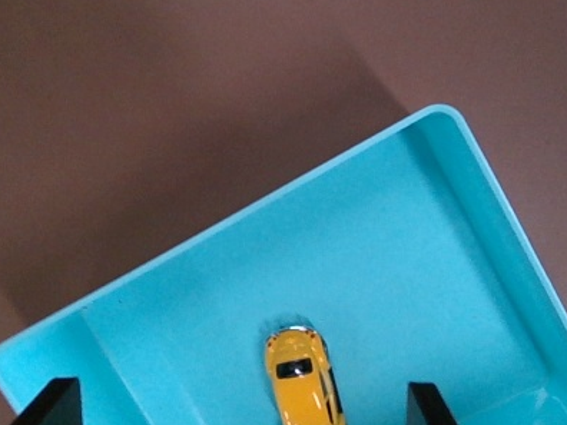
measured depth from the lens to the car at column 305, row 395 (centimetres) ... 40.4
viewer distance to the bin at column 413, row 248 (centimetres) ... 40.9
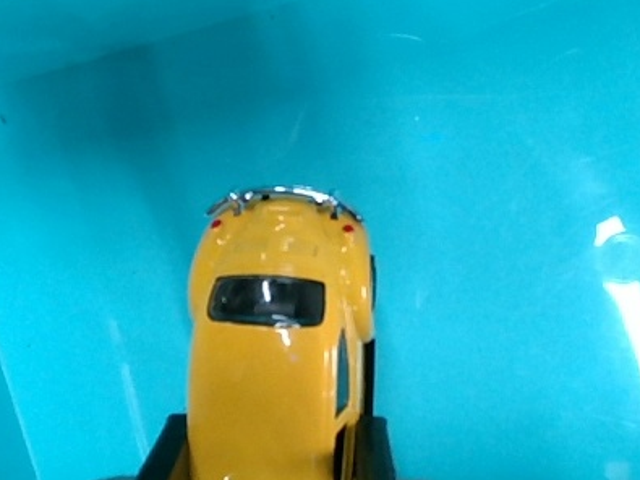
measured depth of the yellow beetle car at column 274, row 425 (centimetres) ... 14.0
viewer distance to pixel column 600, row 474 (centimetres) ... 23.0
